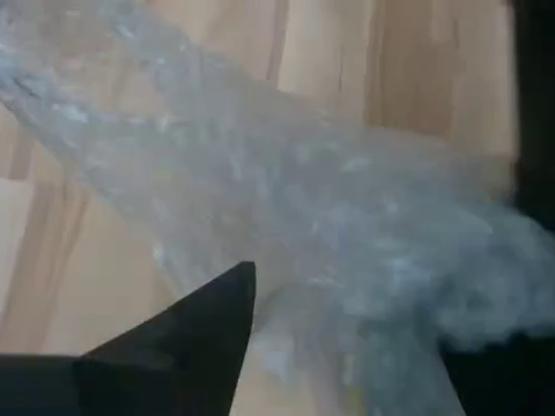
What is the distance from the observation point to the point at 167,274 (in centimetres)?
18.5

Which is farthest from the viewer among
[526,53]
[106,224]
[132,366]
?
[106,224]

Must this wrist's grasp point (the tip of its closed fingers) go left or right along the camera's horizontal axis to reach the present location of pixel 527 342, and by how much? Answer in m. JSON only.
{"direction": "right", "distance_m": 0.025}

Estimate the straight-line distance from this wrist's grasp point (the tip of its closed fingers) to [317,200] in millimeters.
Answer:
93

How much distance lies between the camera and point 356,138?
208mm

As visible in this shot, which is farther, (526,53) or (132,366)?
(526,53)

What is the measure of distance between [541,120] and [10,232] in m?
0.210

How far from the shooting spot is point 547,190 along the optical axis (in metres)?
0.084

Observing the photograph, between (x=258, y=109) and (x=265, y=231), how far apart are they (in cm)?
6.6

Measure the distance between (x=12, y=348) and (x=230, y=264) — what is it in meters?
0.102

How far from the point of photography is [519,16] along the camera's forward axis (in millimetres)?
81

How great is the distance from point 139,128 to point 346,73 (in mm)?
118

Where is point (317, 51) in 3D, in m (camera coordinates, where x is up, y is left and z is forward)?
(0.090, -0.023, 0.215)

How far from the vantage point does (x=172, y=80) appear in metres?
0.200

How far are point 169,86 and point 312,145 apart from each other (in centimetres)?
8.1

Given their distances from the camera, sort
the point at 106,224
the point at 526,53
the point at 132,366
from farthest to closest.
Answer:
the point at 106,224
the point at 526,53
the point at 132,366

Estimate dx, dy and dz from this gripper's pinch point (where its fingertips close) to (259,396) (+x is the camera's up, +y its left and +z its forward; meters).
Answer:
(-0.072, 0.026, 0.072)

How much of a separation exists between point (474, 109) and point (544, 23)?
0.528 ft

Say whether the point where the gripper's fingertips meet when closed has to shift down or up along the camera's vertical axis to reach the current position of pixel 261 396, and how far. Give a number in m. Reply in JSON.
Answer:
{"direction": "down", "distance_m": 0.072}

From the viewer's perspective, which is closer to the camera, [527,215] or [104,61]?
[527,215]

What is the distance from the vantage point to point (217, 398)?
7.4 centimetres

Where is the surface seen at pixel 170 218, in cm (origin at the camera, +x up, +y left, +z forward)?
(-0.5, 5.2, 18.8)

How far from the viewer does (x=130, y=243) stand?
18.6 cm

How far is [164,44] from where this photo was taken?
20.4 centimetres

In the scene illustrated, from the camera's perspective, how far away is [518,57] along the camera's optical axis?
0.273 feet

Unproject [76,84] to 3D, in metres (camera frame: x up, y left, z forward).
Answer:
(0.062, 0.101, 0.196)

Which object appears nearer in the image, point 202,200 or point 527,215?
point 527,215
